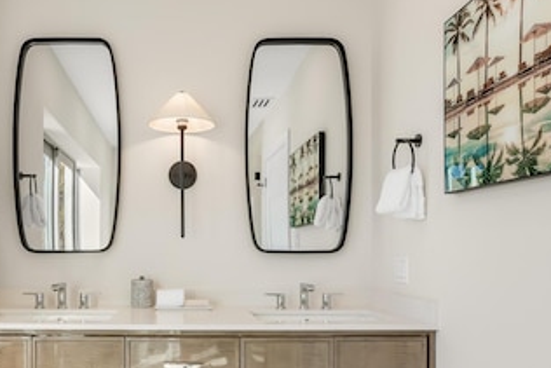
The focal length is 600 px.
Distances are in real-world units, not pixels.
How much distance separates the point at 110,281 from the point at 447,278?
1.49 meters

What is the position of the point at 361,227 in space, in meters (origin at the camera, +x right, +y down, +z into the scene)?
(0.40, 0.22, 2.94)

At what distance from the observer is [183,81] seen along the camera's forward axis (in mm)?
2897

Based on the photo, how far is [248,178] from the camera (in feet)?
9.48

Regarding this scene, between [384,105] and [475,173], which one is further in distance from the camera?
[384,105]

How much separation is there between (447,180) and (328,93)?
95 centimetres

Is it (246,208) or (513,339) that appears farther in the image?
(246,208)

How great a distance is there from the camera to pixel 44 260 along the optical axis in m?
2.69

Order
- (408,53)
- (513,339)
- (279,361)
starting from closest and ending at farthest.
(513,339)
(279,361)
(408,53)

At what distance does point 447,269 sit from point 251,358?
761 mm

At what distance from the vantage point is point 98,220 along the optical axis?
2.74 meters

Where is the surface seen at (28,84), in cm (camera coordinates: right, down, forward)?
(-118, -48, 276)

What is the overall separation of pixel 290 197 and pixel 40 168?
46.7 inches

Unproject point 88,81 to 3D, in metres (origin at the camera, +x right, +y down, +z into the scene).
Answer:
(-0.89, -0.49, 2.80)

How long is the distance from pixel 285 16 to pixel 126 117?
0.90 meters

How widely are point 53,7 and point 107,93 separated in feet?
1.59

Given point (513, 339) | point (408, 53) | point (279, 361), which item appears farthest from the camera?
point (408, 53)

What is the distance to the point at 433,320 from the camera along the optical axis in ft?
7.44

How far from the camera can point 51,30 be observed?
111 inches

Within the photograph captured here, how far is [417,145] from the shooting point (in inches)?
97.3

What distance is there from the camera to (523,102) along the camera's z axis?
1.75 meters

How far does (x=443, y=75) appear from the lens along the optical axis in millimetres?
2257

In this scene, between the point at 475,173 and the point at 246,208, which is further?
the point at 246,208
